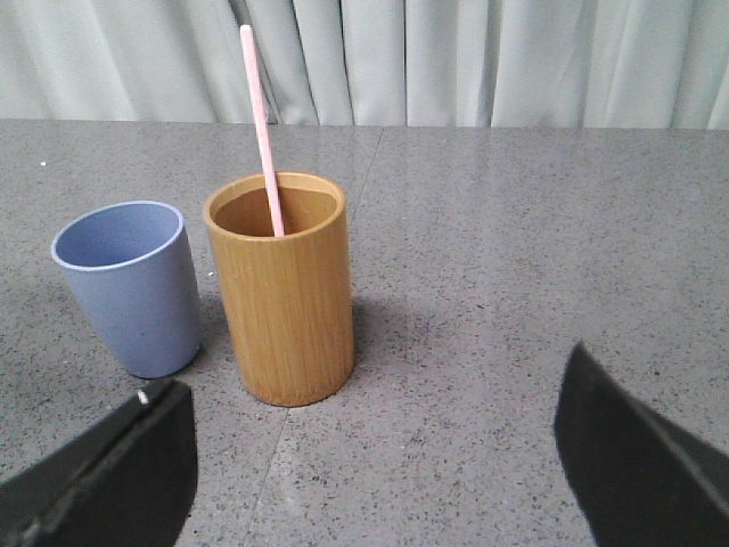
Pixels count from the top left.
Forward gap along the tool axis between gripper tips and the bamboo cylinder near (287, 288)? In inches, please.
Around 7.4 inches to go.
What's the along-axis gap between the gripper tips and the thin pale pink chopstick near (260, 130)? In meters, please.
The thin pale pink chopstick near (260, 130) is 0.248 meters ahead.
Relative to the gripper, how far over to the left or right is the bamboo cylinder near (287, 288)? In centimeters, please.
Roughly 4.5 centimeters to the left for the bamboo cylinder near (287, 288).
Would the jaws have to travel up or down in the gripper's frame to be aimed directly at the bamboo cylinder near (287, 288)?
To aim directly at the bamboo cylinder near (287, 288), the end effector must shift, in its own frame, down.
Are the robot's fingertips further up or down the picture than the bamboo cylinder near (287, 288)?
The robot's fingertips are further down in the picture.
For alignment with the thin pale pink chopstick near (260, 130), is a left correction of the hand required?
yes
